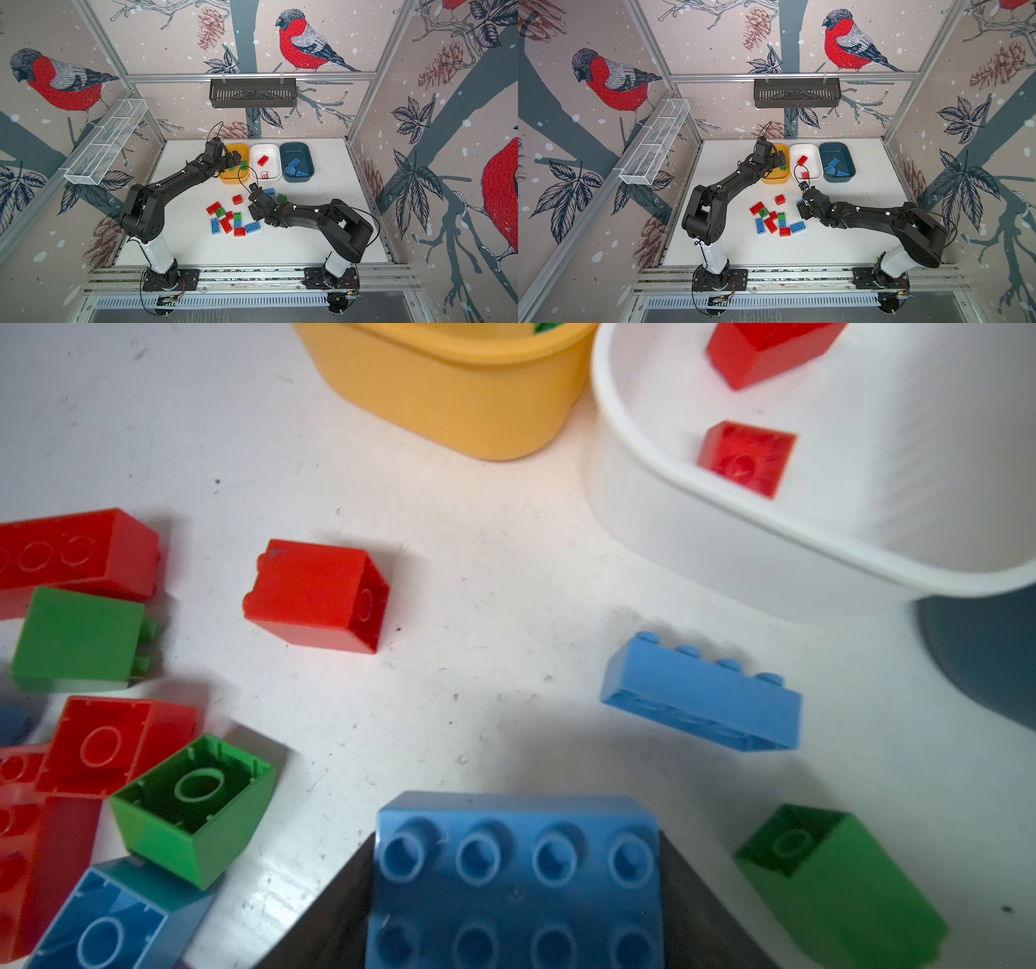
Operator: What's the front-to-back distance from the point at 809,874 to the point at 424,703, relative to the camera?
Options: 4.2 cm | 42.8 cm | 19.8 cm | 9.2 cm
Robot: 4.2 cm
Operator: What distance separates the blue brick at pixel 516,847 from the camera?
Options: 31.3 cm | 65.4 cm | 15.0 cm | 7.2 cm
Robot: 7.2 cm
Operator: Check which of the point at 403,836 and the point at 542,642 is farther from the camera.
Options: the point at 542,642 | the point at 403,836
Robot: the point at 542,642
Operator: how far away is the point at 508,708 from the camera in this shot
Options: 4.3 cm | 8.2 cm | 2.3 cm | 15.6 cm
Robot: 15.6 cm
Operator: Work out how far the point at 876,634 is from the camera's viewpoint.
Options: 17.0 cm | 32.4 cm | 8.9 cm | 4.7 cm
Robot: 17.0 cm
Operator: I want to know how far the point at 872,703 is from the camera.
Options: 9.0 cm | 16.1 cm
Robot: 16.1 cm
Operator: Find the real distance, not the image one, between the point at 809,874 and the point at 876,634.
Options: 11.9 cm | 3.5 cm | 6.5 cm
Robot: 11.9 cm
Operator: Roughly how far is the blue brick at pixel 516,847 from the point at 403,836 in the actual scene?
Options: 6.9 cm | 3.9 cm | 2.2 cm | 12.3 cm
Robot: 2.2 cm
